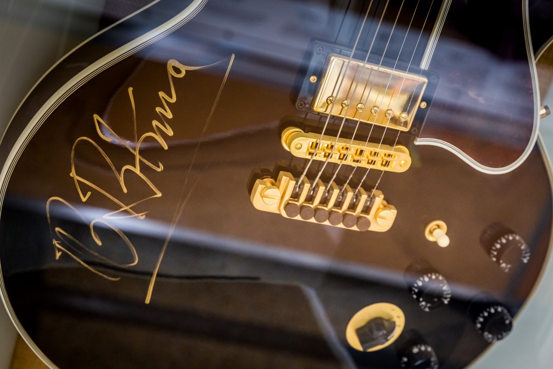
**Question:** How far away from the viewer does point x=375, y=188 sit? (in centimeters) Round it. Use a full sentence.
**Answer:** Point x=375, y=188 sits 44 cm from the camera.

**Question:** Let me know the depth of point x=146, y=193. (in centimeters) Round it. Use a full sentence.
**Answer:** The distance between the lens and point x=146, y=193 is 41 cm.

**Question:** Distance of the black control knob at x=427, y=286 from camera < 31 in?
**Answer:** yes

